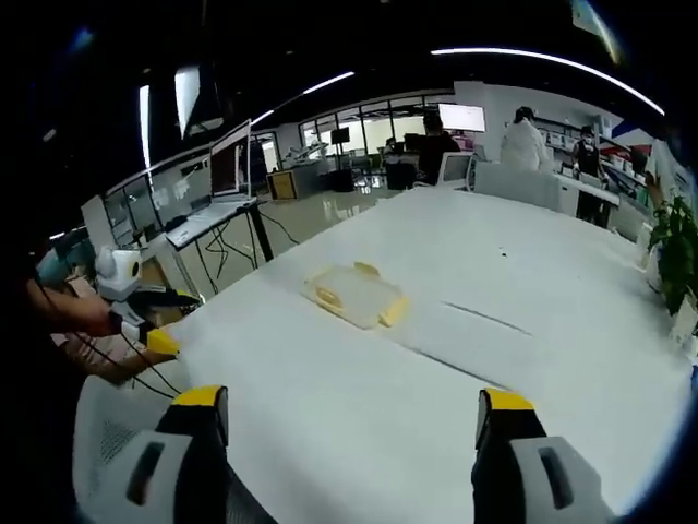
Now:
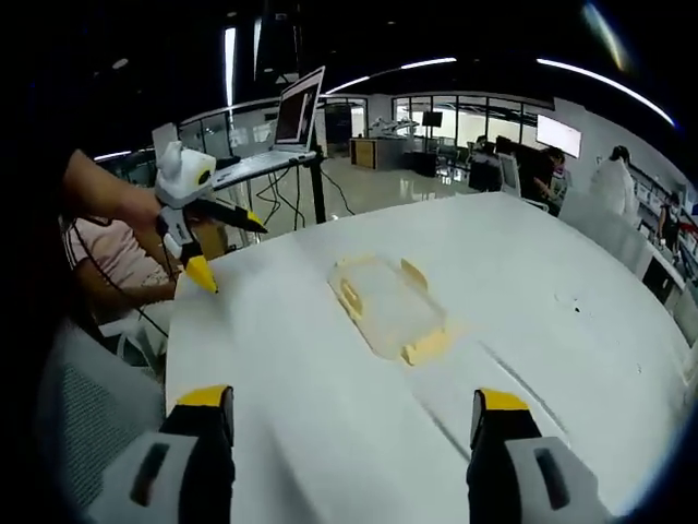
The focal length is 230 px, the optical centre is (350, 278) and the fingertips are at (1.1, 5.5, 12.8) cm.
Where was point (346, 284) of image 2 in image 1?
[322, 290]
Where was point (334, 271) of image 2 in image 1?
[305, 286]
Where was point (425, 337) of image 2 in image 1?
[392, 306]
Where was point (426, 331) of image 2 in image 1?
[390, 302]
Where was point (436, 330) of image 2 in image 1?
[396, 299]
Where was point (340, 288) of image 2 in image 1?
[317, 295]
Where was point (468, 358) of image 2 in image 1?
[429, 310]
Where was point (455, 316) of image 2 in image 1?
[408, 286]
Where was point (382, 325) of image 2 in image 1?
[358, 310]
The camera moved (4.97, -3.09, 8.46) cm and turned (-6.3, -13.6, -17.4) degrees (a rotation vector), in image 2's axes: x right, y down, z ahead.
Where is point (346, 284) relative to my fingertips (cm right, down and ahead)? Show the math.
Same point in image 1: (322, 290)
Lens distortion: small
With the camera's turn undone = (322, 290) rotated by (6.3, 13.6, 17.4) degrees = (378, 264)
Shift in x = 378 − 346 = 32 px
Pixels from centre = 378 − 350 = 28 px
Depth = (focal length × move right − pixels from centre × move ahead) / shift = (230 × 4.97 − 28 × 8.46) / 32 = (1143.1 − 236.88) / 32 = 906.22 / 32 = 28.3 cm
Right of the camera = (x − centre x) × depth / focal length = (346 − 350) × 28.3 / 230 = -0.5 cm
Down from the camera = (y − centre y) × depth / focal length = (284 − 278) × 28.3 / 230 = 0.7 cm
Offset = (right, down, depth) − fingertips = (-0.5, 0.7, 28.3) − (1.1, 5.5, 12.8) = (-1.6, -4.8, 15.5) cm
Would closing now pinch that exact spot? no
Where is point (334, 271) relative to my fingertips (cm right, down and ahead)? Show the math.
Same point in image 1: (305, 286)
Lens distortion: small
With the camera's turn undone = (305, 286) rotated by (6.3, 13.6, 17.4) degrees = (363, 256)
Shift in x = 363 − 334 = 29 px
Pixels from centre = 363 − 350 = 13 px
Depth = (focal length × move right − pixels from centre × move ahead) / shift = (230 × 4.97 − 13 × 8.46) / 29 = (1143.1 − 109.98) / 29 = 1033.12 / 29 = 35.6 cm
Right of the camera = (x − centre x) × depth / focal length = (334 − 350) × 35.6 / 230 = -2.5 cm
Down from the camera = (y − centre y) × depth / focal length = (271 − 278) × 35.6 / 230 = -1.1 cm
Offset = (right, down, depth) − fingertips = (-2.5, -1.1, 35.6) − (1.1, 5.5, 12.8) = (-3.6, -6.6, 22.8) cm
Would closing now pinch that exact spot? no
